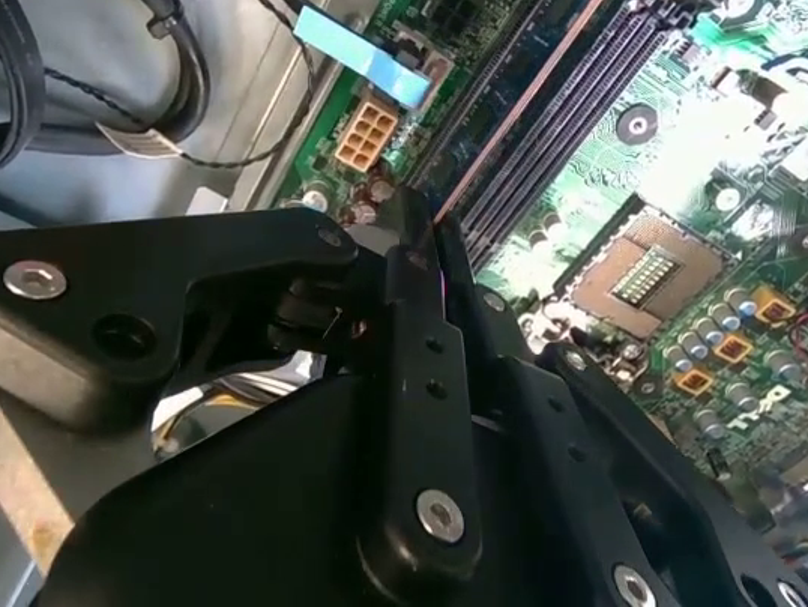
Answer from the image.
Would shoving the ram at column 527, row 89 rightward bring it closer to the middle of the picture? no
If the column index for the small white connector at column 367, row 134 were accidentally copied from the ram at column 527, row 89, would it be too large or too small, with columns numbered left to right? too large
